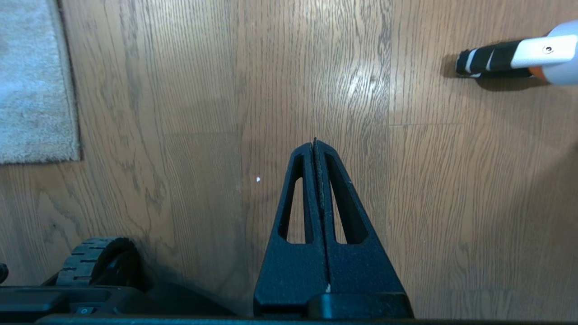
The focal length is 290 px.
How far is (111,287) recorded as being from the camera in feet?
1.20

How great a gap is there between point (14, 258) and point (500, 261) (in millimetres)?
913

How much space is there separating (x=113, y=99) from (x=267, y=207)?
12.51 inches

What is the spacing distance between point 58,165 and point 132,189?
0.14 metres

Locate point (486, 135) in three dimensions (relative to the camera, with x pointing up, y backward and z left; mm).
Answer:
(39, -486, -339)

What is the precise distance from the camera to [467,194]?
50.5 cm

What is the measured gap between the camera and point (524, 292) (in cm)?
53.2

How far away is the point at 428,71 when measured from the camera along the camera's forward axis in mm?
470

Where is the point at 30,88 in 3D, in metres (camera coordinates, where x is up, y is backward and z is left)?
(0.114, -0.472, 0.419)

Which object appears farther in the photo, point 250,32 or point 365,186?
point 365,186

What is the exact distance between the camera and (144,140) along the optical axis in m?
0.50

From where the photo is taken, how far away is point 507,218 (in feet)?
1.67

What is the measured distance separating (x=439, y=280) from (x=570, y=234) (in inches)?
9.57

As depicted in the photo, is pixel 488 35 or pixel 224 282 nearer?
pixel 488 35

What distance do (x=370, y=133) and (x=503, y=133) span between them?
0.745 ft

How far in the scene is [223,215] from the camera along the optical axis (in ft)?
1.71

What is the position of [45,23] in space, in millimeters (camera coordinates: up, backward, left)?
(212, -456, 380)

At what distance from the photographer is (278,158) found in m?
0.50

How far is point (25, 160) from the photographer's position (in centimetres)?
48.6

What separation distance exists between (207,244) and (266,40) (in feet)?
1.22

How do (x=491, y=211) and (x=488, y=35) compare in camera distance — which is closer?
(x=488, y=35)
